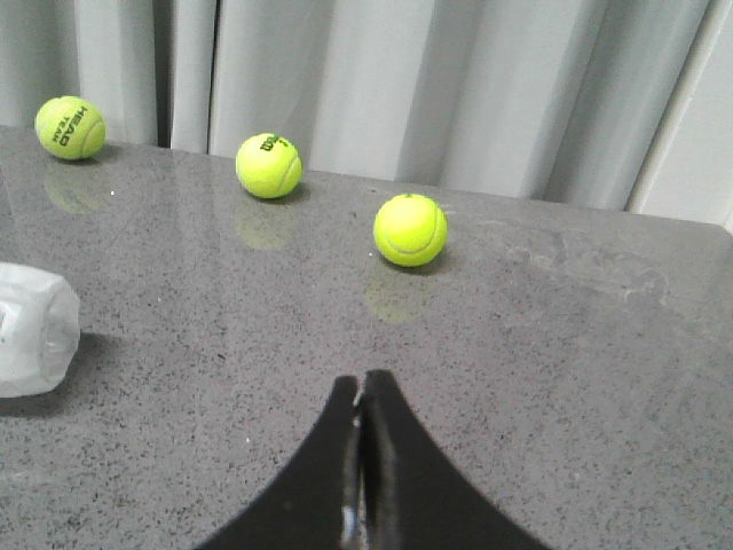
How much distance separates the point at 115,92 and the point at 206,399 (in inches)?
17.95

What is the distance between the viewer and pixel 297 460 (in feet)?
0.27

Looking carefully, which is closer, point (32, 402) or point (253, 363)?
point (32, 402)

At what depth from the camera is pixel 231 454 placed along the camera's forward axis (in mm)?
316

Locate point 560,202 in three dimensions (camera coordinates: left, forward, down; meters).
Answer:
(-0.258, 0.738, -0.078)

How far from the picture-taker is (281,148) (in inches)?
22.77

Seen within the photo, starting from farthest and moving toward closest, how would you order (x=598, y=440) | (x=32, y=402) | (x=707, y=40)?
(x=707, y=40) > (x=598, y=440) > (x=32, y=402)

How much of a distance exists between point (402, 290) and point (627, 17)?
0.41 metres

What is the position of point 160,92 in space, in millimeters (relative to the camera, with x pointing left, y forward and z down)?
(240, 676, -202)

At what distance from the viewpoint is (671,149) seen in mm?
676

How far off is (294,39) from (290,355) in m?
0.40

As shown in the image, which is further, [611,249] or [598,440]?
[611,249]

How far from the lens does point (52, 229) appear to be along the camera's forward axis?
1.614 ft

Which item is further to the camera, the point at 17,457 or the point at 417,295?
the point at 417,295

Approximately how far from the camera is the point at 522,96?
657mm

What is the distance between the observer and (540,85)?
0.65m

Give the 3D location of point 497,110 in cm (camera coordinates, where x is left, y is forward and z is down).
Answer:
(-16.0, 66.9, -17.9)

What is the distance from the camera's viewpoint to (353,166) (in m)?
0.71

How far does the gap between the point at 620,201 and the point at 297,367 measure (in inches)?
20.71

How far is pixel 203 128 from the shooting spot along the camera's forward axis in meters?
0.68

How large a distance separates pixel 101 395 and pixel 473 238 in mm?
387

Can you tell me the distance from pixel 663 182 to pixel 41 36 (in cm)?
75.4

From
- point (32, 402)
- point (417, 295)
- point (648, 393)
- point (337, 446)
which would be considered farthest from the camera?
point (417, 295)
